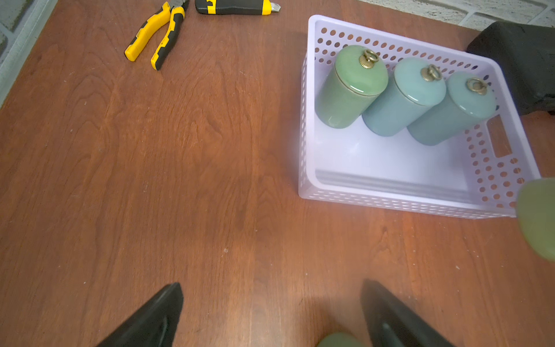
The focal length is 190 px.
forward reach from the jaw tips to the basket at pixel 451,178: 0.245 meters
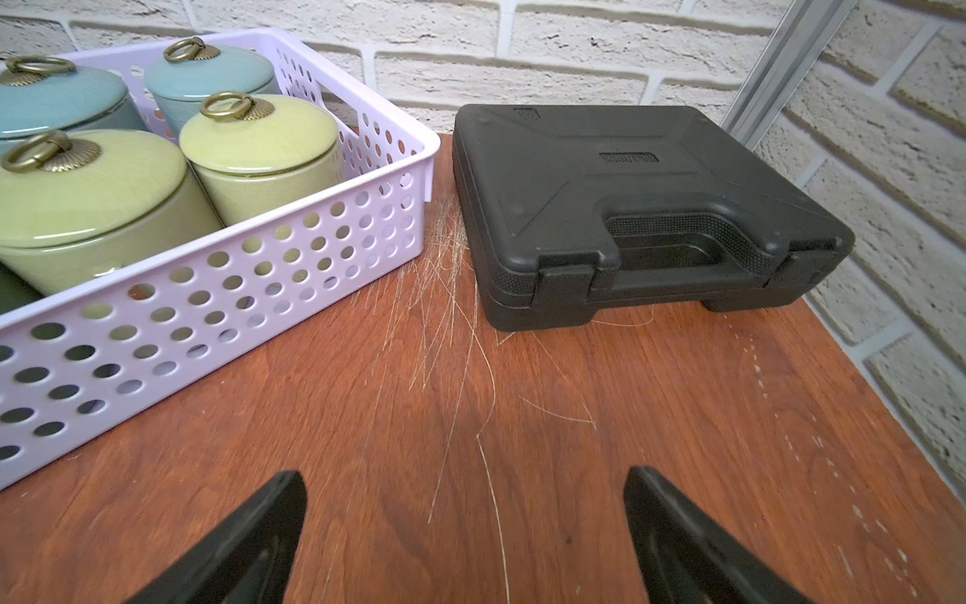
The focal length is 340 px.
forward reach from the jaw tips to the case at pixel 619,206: 0.149 meters
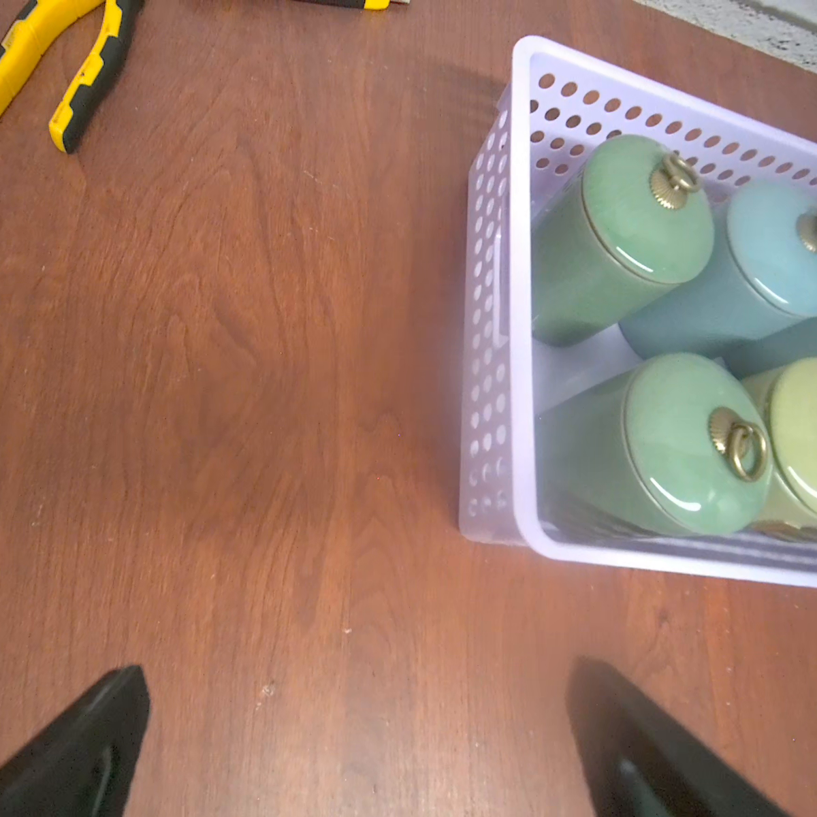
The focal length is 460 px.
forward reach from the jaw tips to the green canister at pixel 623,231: 0.175 meters
